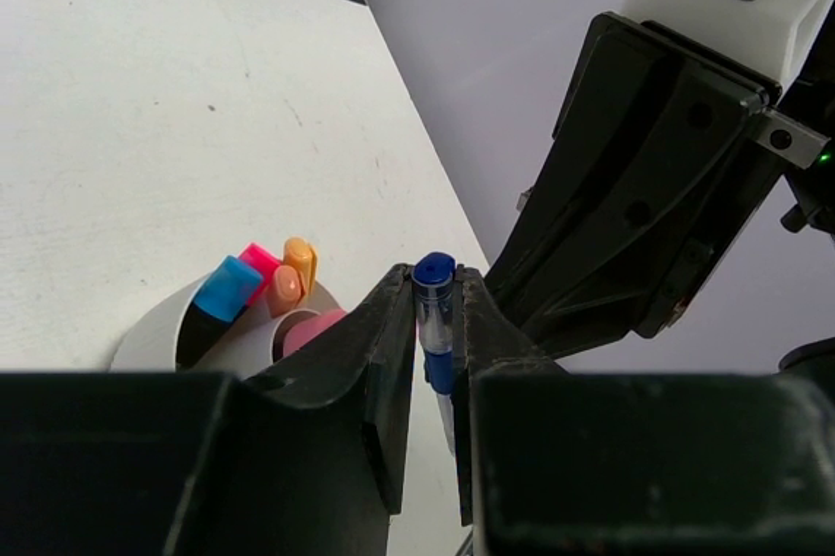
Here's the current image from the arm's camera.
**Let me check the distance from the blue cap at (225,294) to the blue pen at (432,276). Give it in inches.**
9.1 inches

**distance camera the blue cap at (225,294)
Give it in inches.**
13.0 inches

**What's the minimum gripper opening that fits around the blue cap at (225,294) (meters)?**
0.035 meters

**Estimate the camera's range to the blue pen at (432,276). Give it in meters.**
0.139 meters

